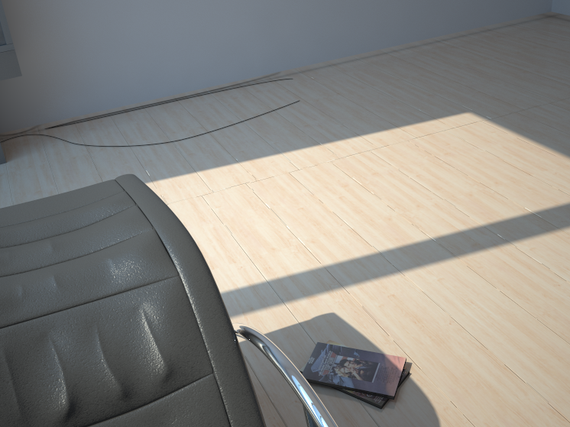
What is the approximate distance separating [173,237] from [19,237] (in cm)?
47

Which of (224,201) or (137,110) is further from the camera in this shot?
(137,110)

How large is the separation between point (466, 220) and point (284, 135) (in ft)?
4.72

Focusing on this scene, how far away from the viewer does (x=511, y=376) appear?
220 centimetres

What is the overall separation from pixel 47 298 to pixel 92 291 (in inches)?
4.2

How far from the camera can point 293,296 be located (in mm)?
2679

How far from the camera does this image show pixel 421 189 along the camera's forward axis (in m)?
3.39

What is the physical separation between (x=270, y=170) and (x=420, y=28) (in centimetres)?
249

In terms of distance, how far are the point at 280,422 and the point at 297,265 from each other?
888 millimetres

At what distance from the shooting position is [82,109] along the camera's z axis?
469cm

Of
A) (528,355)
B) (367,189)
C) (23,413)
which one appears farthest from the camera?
(367,189)

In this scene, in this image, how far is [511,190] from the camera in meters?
3.30

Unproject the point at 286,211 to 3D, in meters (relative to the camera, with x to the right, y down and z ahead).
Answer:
(0.00, -0.01, 3.30)

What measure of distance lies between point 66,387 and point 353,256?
1637 mm

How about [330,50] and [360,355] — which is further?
[330,50]

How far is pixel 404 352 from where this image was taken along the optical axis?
92.2 inches

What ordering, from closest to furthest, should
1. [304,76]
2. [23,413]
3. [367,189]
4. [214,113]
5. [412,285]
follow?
[23,413] < [412,285] < [367,189] < [214,113] < [304,76]

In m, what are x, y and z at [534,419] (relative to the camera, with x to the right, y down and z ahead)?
(0.74, 0.61, 2.04)

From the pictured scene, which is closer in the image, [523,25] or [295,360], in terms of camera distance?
[295,360]

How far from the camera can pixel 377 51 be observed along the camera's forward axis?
5.47m

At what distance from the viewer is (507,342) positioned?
235 centimetres

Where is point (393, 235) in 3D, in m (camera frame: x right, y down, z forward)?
(0.48, 0.10, 3.02)

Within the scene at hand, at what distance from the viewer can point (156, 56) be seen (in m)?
4.75
